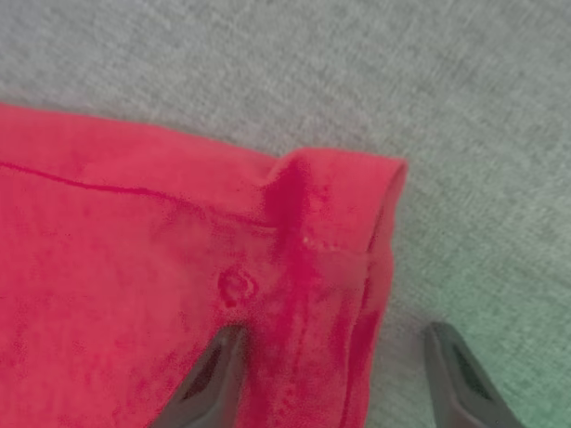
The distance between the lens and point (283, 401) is 9.5 cm.
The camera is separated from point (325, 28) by 11.0 cm.
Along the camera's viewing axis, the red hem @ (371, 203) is 9.6 cm out.
